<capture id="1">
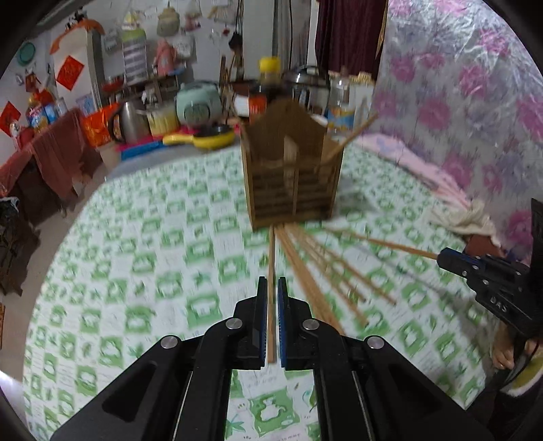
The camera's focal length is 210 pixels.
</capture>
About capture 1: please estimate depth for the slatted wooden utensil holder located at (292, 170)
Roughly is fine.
11 in.
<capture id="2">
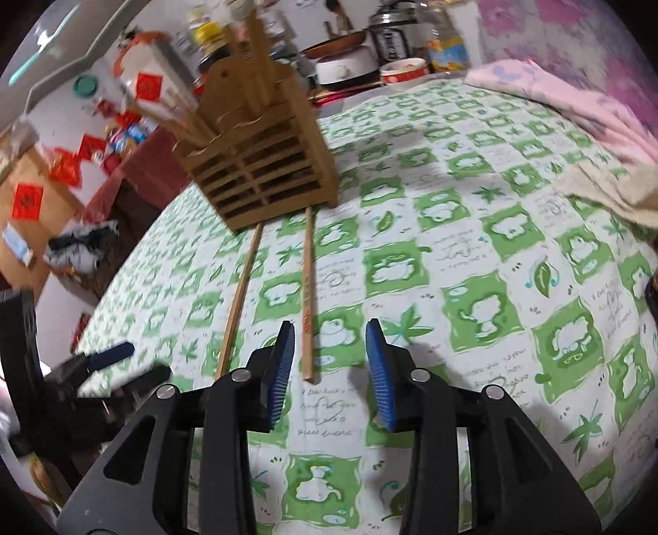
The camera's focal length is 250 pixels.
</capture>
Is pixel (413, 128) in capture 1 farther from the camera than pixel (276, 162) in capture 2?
Yes.
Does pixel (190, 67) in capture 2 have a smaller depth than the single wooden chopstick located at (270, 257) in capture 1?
No.
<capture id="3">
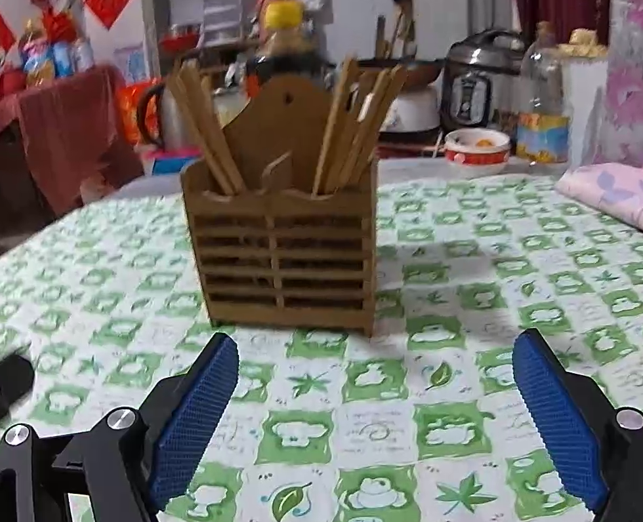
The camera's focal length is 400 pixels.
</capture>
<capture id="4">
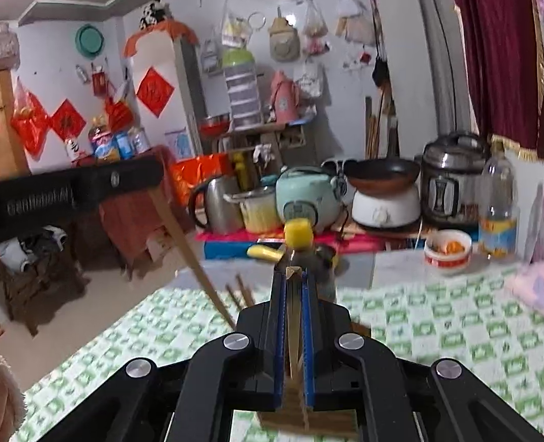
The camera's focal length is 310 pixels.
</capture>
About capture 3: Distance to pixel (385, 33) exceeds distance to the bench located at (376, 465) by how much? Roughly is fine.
76 in.
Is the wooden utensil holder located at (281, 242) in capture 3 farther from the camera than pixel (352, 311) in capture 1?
Yes.
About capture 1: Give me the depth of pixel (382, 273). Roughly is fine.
11 in.
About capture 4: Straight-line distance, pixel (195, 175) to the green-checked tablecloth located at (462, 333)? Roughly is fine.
80 in.
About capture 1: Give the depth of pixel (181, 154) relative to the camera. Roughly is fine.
25 in.
